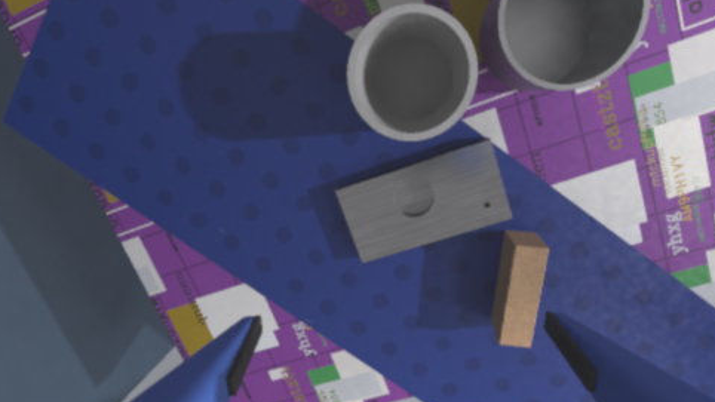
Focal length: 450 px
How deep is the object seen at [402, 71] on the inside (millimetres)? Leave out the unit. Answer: 75
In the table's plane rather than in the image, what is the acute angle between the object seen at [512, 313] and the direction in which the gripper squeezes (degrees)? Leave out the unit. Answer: 86
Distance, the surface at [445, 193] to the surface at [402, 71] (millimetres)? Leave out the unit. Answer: 92
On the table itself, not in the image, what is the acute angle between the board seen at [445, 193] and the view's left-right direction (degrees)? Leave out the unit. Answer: 20
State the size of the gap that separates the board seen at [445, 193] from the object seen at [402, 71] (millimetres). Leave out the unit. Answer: 22
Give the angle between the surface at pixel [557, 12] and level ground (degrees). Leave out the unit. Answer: 0
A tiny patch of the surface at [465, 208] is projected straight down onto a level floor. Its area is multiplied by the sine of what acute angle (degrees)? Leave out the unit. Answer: 90
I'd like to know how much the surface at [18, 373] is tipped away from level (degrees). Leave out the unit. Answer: 90
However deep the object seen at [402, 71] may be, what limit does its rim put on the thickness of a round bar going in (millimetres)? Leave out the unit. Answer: 63
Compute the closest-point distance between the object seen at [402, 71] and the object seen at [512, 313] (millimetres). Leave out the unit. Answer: 98
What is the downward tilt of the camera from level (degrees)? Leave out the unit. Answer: 75
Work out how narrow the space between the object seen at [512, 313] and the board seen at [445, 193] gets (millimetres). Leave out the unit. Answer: 12
